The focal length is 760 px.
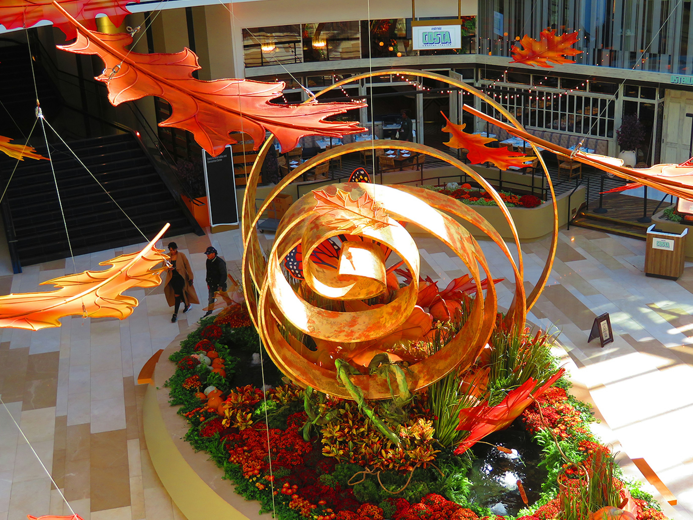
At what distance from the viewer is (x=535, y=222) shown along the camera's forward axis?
1610 cm

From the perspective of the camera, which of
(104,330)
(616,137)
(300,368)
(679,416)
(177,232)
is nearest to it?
(300,368)

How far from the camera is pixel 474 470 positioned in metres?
8.06

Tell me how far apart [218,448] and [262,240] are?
808 centimetres

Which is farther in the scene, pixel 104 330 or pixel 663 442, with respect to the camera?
pixel 104 330

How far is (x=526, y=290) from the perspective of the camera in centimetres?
1361

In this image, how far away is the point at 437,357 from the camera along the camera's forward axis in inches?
327

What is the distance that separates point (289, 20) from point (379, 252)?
11.7m

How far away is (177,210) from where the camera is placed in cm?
1777

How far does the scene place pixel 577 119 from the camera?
72.6ft

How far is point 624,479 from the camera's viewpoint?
300 inches

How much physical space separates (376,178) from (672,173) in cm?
1364

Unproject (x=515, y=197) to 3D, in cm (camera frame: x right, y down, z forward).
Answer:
(376, -138, 1674)

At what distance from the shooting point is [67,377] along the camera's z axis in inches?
456

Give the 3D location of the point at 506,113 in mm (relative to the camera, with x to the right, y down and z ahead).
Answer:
(1702, -1554, 8031)

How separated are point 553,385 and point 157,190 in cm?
1197

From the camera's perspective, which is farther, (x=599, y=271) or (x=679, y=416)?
(x=599, y=271)

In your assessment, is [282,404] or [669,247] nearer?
[282,404]

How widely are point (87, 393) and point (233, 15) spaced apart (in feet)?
32.1

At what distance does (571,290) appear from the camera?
1377cm

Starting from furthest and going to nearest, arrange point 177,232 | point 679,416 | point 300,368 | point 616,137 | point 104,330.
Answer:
point 616,137
point 177,232
point 104,330
point 679,416
point 300,368

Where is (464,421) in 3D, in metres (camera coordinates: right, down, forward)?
(1.31, 1.78, 8.31)

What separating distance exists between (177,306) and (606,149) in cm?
1407
